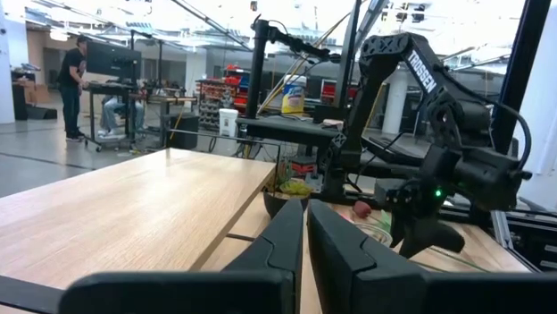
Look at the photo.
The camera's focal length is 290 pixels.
### For my depth test, please say which of pixel column 130, row 178 and pixel column 295, row 218 is the farther object.
pixel column 130, row 178

### For my depth test, please say which of pixel column 44, row 199 and pixel column 521, row 29 is the farther object.
pixel column 521, row 29

### For my depth test, please say which of pixel column 218, row 218 and pixel column 356, row 166 is the farther object.
pixel column 356, row 166

### i need the depth for pixel column 534, row 24
Measure in cm.
57.4

### Next, the distance between pixel column 521, row 29 and pixel column 130, row 178. Measure in cm.
76.2

### How far is pixel column 218, row 218 located from pixel column 44, row 199 (cm)?
15.4

